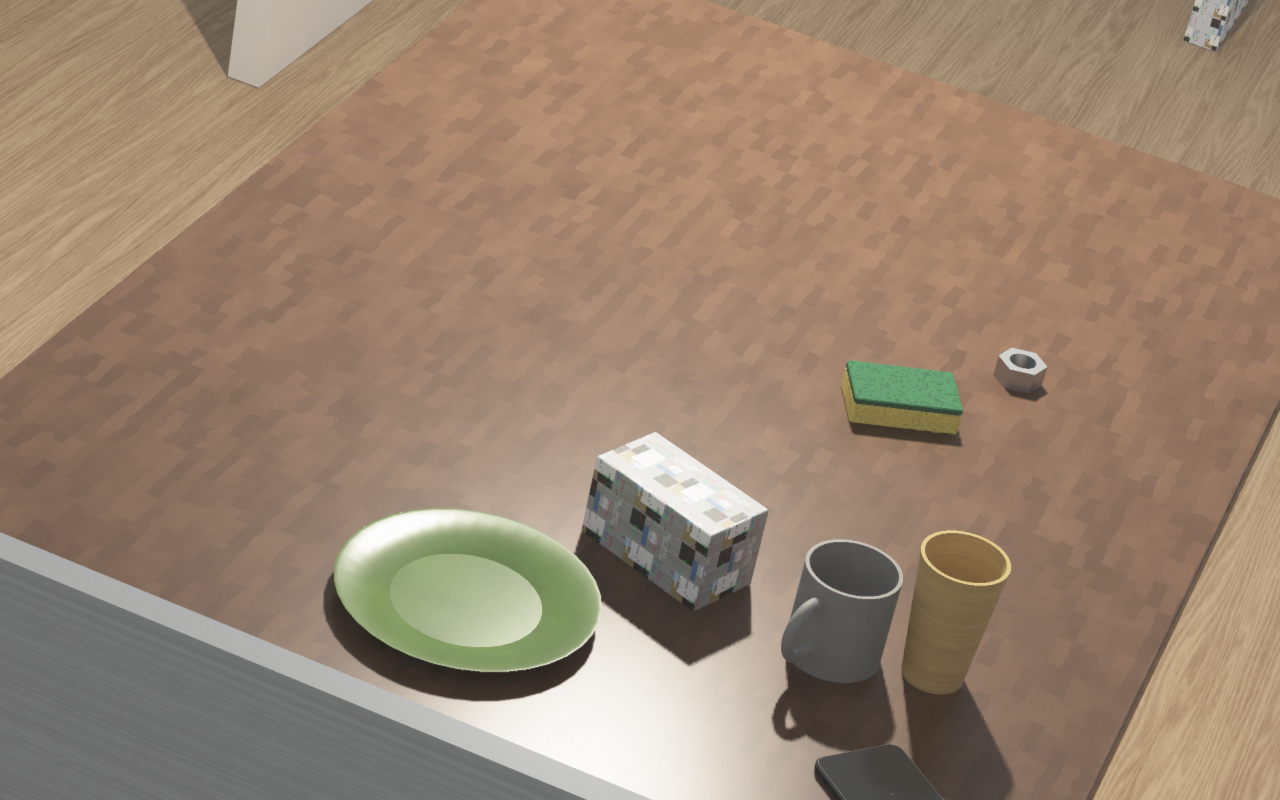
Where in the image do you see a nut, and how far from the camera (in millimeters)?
(1020, 370), 2859 millimeters

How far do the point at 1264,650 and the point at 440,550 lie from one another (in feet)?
6.268

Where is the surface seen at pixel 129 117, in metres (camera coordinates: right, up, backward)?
(-0.752, 0.416, -4.768)

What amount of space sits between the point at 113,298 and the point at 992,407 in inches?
30.17

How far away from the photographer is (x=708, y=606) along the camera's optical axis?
250.8 centimetres

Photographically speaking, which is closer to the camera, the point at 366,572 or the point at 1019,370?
the point at 366,572

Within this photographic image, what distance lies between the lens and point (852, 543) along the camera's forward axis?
8.119ft

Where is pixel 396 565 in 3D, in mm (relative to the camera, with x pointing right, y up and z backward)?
(-186, -126, -2469)

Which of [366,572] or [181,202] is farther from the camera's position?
[181,202]

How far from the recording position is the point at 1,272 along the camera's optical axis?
4.347 meters

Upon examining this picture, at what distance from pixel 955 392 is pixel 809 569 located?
1.351 ft

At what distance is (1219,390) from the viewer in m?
2.935

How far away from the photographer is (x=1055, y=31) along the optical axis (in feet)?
18.451

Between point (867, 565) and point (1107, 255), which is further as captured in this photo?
point (1107, 255)

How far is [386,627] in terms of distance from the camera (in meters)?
2.390

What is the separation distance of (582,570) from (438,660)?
6.86 inches

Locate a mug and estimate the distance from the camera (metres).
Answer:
[842,611], 2.421 metres

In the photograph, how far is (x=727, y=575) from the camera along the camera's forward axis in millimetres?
2508

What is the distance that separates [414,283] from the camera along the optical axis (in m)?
2.834
